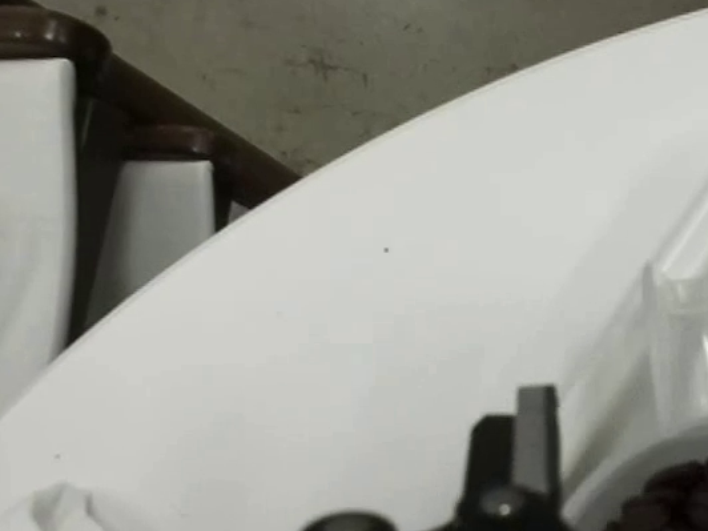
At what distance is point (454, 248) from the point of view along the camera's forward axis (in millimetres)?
308

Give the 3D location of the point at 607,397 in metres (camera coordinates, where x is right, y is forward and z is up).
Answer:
(0.065, 0.244, -0.034)

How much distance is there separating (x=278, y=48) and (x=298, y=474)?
42.67 inches

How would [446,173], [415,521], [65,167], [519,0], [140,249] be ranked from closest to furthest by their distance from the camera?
[415,521], [446,173], [65,167], [140,249], [519,0]

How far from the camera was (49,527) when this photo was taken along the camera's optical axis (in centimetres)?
31.2

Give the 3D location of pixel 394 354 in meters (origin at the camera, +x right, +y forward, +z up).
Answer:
(0.013, 0.305, -0.028)

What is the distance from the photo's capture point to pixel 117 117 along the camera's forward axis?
28.44 inches

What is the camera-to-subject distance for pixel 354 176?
0.327 m

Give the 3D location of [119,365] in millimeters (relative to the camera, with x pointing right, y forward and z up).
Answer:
(-75, 338, -33)

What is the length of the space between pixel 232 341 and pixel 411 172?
0.079 m

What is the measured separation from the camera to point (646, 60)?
302 millimetres

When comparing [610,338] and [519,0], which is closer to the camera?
[610,338]

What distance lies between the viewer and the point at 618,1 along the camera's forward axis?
118.2cm

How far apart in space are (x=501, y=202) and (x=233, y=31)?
1113mm

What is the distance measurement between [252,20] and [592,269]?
3.726ft

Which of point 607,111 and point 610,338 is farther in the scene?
point 607,111

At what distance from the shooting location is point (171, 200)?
0.733 meters

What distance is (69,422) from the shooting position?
0.338 metres

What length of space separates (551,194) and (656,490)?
4.98 inches

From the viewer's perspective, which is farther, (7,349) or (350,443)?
(7,349)

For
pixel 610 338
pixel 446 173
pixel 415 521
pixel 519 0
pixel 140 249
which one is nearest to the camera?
pixel 610 338

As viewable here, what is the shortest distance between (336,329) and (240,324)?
0.107 ft

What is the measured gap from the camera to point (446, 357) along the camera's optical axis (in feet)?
0.981
